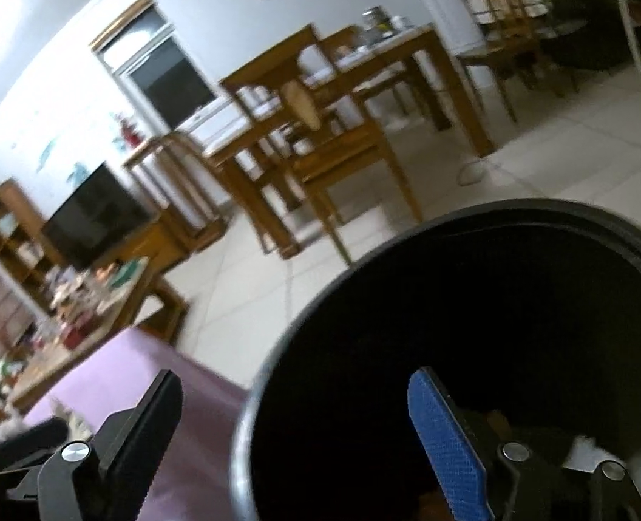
[request] Give the pixel coordinates of a TV.
[reply] (100, 216)
